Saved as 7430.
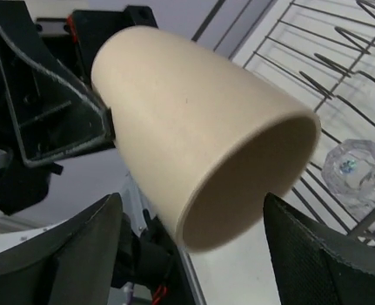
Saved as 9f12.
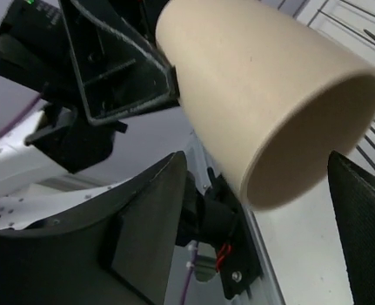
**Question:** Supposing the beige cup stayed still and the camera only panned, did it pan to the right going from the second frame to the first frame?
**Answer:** yes

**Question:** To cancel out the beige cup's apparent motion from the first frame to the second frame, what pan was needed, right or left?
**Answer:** right

